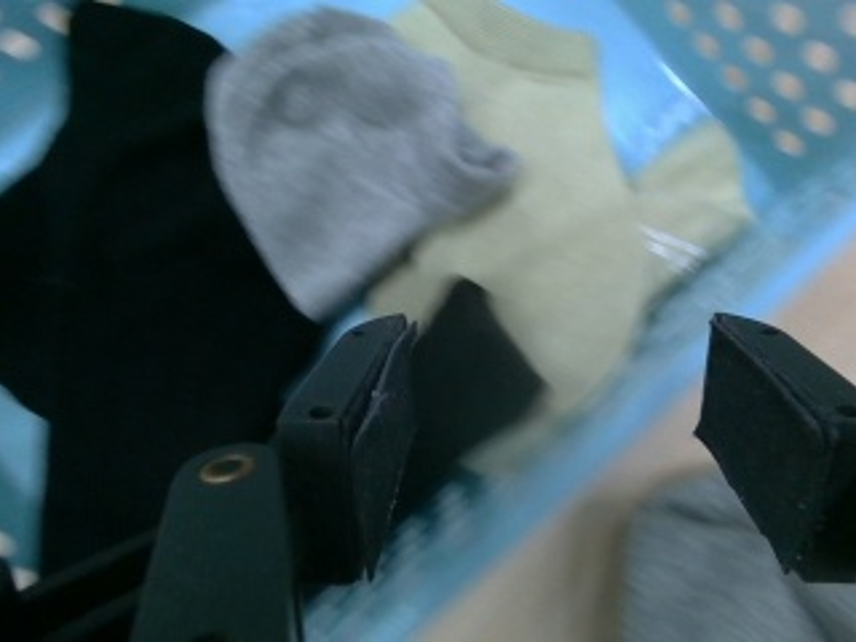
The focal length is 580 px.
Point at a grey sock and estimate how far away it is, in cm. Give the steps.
Location: (351, 159)
Edge pixels: (239, 212), (445, 68)
Size in the image = sqrt((445 - 239)^2 + (212 - 68)^2) = 251 px
True size ≈ 7.5 cm
Distance from the camera = focal length * true size / size in the image = 580 * 7.5 / 251 = 17.3 cm
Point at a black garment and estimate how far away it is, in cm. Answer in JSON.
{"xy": [113, 308], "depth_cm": 17.7}
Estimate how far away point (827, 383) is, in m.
0.077
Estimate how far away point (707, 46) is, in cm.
20.3
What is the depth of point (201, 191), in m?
0.181
